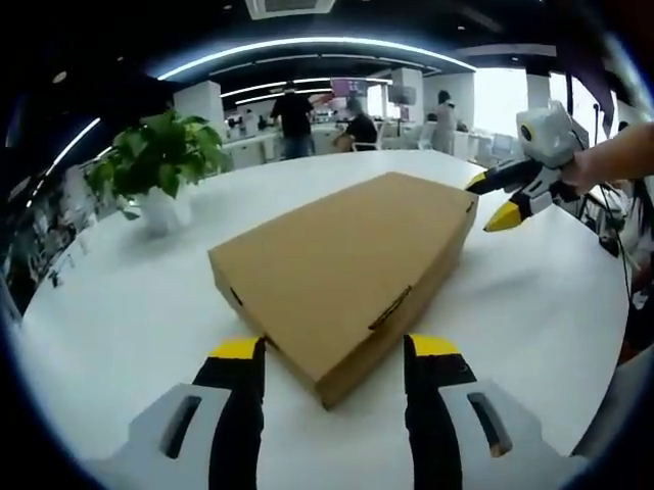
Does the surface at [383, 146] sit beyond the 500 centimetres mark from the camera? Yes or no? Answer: No
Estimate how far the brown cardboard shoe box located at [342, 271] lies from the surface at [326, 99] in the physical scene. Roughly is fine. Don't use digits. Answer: Six hundred twenty-six centimetres
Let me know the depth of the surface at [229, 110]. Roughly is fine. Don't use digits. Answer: Four hundred eighty-four centimetres
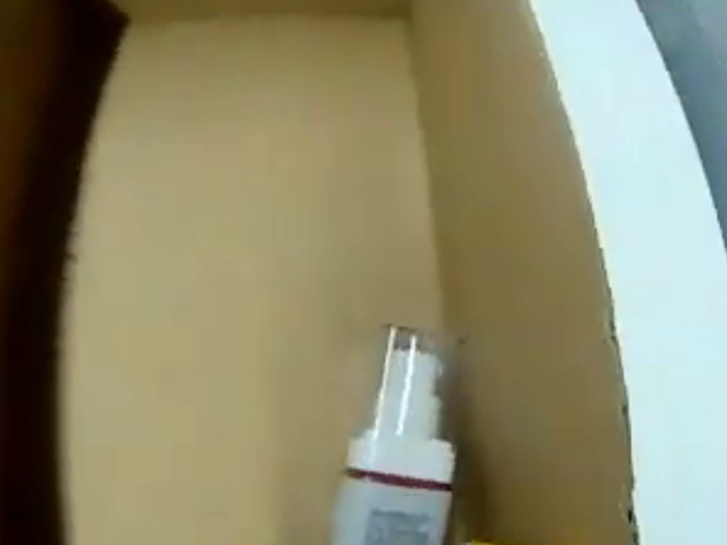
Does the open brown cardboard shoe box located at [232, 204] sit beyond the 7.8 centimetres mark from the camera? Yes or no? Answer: Yes
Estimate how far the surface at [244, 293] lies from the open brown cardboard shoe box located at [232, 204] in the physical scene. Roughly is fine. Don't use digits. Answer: Three centimetres
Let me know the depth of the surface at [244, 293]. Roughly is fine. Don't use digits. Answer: Sixteen centimetres
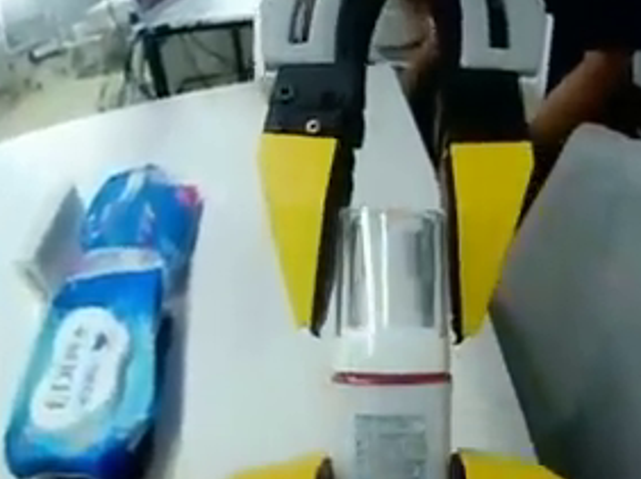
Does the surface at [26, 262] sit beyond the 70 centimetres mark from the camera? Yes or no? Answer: No
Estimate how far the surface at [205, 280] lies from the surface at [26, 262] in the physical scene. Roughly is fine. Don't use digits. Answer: Seventeen centimetres
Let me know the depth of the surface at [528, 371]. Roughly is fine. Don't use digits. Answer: Thirty-two centimetres
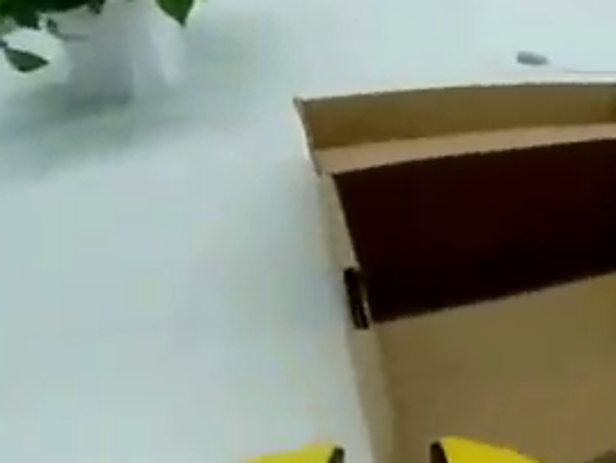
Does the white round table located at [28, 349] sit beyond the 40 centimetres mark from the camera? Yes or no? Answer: No
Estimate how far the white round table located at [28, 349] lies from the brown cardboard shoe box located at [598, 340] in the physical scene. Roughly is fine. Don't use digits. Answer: Thirty-five centimetres
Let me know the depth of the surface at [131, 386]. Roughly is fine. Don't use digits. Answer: Twenty-five centimetres
